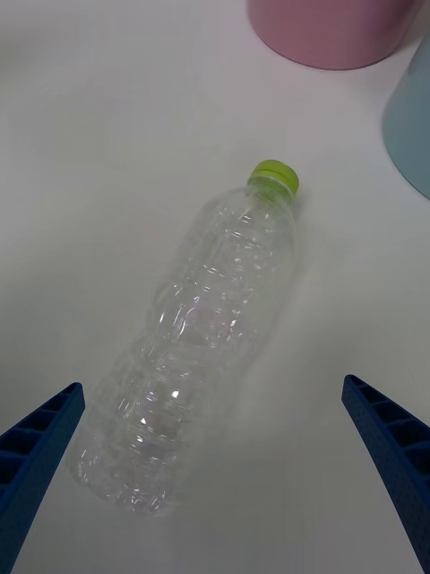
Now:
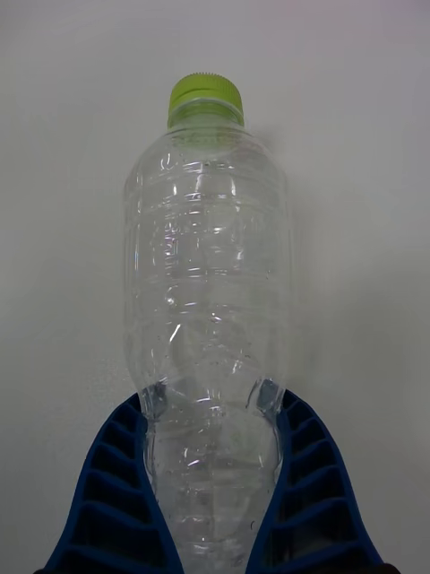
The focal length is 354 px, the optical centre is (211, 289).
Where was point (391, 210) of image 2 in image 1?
[309, 238]
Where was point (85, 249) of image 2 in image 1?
[96, 236]
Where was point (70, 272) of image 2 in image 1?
[83, 250]
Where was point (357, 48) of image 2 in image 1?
[308, 120]
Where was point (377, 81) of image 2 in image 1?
[317, 146]
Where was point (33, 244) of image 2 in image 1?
[58, 227]
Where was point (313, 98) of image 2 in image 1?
[271, 151]
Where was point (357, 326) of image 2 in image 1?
[274, 311]
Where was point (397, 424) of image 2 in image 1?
[288, 375]
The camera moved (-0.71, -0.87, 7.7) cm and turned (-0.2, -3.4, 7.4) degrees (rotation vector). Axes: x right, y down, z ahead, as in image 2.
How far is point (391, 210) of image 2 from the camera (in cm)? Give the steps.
Same point in image 1: (309, 238)
Lens distortion: small
Corrected for the turn = (309, 238) rotated by (0.2, 3.4, -7.4) degrees = (324, 222)
Parallax in x = 324 - 391 = -67 px
Pixels from centre = 324 - 211 = 113 px
Depth = (focal length * move right - pixels from centre * move ahead) / parallax = (354 * (-0.71) - 113 * 7.7) / (-67) = (-251.34 - 870.1) / (-67) = -1121.44 / (-67) = 16.7 cm
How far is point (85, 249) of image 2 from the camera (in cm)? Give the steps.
Same point in image 1: (96, 236)
Lens distortion: small
Corrected for the turn = (96, 236) rotated by (0.2, 3.4, -7.4) degrees = (113, 249)
Parallax in x = 113 - 85 = 28 px
Pixels from centre = 113 - 211 = -98 px
Depth = (focal length * move right - pixels from centre * move ahead) / parallax = (354 * (-0.71) - (-98) * 7.7) / 28 = (-251.34 - (-754.6)) / 28 = 503.26 / 28 = 18.0 cm
